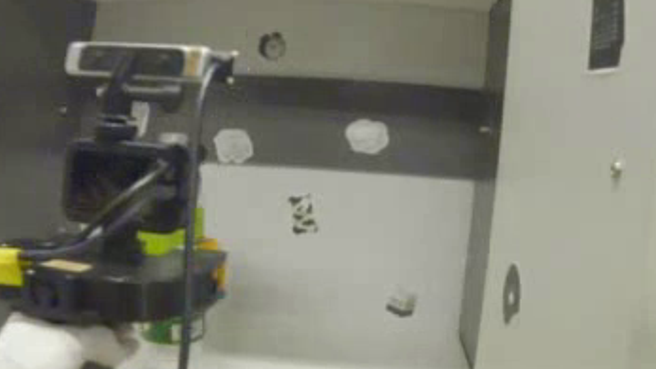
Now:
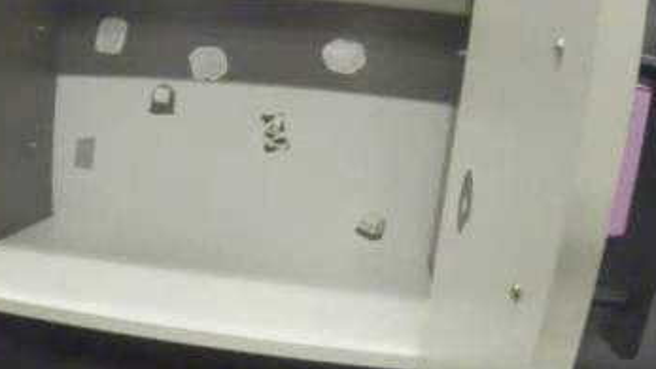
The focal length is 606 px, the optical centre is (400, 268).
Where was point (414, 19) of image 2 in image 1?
[437, 96]
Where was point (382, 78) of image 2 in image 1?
[407, 157]
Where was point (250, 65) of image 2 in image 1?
[274, 147]
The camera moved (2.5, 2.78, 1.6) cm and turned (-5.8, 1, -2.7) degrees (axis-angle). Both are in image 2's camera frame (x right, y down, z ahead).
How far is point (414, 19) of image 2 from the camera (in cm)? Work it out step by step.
Match in image 1: (437, 96)
Lens distortion: too large to triangulate
Estimated depth ~ 66.0 cm
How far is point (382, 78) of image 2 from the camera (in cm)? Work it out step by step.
Match in image 1: (407, 157)
Lens distortion: too large to triangulate
Estimated depth ~ 68.4 cm
